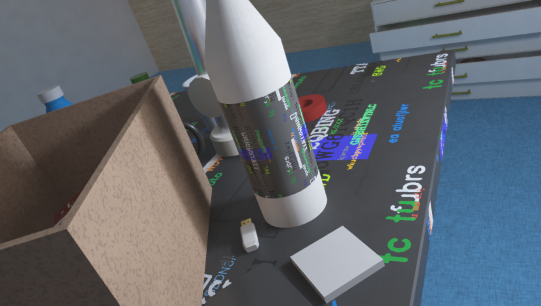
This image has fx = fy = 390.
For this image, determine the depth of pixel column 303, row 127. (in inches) Pixel column 303, row 127 sits about 16 in away.
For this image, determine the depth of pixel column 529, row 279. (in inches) Pixel column 529, row 279 sits about 39 in away.
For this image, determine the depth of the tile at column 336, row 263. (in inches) The tile at column 336, row 263 sits about 14 in away.
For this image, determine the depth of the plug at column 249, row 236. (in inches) The plug at column 249, row 236 sits about 16 in away.
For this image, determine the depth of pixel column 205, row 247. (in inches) Pixel column 205, row 247 sits about 17 in away.
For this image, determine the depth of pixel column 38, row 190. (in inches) Pixel column 38, row 190 sits about 19 in away.
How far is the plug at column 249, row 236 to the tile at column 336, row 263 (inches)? About 4 in.
